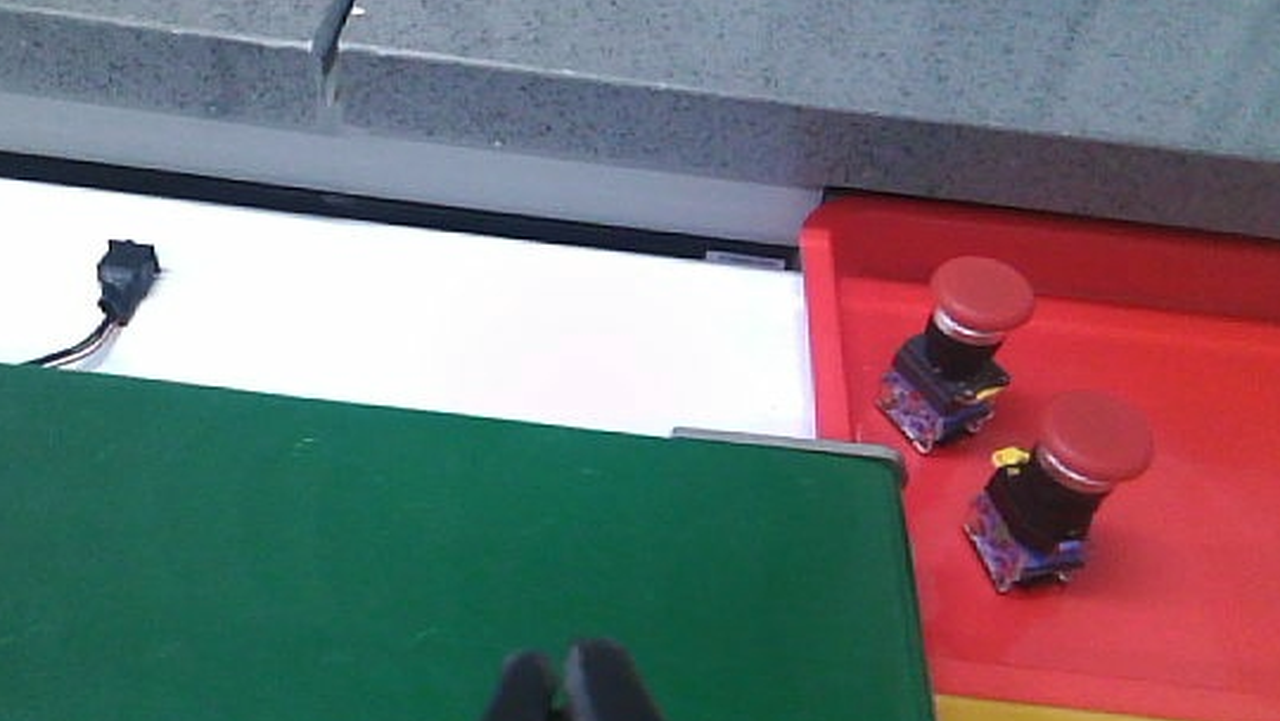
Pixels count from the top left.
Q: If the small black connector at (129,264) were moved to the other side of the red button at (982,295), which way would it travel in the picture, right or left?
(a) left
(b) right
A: b
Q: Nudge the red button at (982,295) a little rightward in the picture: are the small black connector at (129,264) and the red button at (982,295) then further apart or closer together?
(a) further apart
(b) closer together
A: a
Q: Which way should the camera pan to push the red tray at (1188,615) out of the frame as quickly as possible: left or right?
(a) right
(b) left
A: b
